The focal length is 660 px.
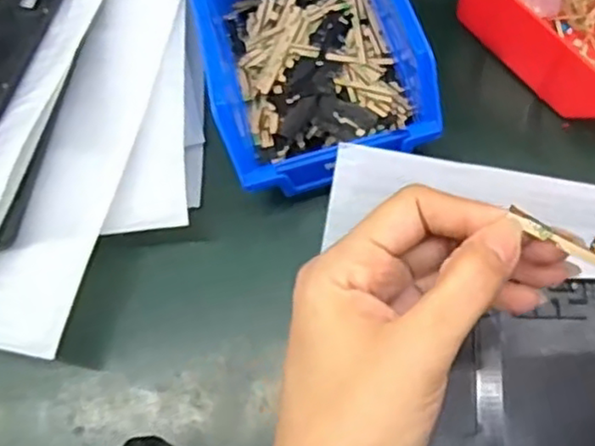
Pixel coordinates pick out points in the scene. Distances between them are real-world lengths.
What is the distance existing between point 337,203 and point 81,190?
0.413 ft

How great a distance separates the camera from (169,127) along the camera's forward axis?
0.353 m

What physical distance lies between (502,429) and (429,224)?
13.7 cm

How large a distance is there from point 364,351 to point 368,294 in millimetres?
22

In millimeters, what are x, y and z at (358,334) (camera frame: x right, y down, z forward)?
(20, 34, 209)

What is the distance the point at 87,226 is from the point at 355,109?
5.60 inches

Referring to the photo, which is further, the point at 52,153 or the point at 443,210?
the point at 52,153

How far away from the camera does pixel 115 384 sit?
350mm

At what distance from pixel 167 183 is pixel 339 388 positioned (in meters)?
0.175

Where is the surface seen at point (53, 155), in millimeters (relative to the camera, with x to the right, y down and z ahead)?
(-118, -36, 361)

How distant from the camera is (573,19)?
37.2cm

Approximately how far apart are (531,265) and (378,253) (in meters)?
0.058

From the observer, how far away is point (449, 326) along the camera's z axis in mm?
202

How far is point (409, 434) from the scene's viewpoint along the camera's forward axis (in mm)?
201

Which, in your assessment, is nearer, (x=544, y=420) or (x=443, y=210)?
(x=443, y=210)

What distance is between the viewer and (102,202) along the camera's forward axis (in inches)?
13.86

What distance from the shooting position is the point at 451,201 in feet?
0.741

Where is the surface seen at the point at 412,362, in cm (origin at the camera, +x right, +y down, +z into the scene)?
(3.6, 4.2, 20.2)

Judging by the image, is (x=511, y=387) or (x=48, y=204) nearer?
(x=511, y=387)

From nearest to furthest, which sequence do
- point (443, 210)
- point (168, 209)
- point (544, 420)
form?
point (443, 210) < point (544, 420) < point (168, 209)

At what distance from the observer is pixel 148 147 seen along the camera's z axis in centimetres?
35.1

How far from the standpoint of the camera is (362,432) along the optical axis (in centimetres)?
20.0

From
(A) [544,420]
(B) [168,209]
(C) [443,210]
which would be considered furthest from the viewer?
(B) [168,209]
